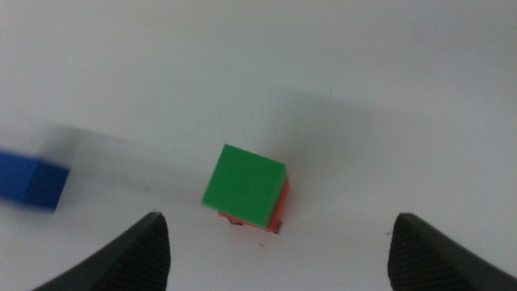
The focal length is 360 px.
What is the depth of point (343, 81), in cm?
39.7
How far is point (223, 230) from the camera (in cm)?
36.9
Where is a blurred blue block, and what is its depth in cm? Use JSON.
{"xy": [30, 181], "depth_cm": 35.3}
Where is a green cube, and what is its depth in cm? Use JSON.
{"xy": [245, 185], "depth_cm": 27.2}
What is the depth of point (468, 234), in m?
0.346
